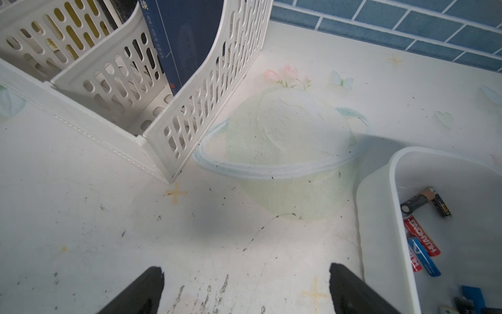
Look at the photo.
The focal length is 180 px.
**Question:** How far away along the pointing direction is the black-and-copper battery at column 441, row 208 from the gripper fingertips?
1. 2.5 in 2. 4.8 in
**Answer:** 2

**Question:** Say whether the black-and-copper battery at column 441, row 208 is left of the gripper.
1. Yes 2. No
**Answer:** 2

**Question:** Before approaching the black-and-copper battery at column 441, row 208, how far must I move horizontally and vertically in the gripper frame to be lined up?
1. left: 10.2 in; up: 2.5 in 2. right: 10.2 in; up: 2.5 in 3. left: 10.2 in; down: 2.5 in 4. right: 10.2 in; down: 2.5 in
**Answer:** 4

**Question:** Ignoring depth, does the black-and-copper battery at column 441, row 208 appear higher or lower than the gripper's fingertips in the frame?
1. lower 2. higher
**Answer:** 2

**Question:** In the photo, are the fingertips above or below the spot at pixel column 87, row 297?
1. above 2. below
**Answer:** 1

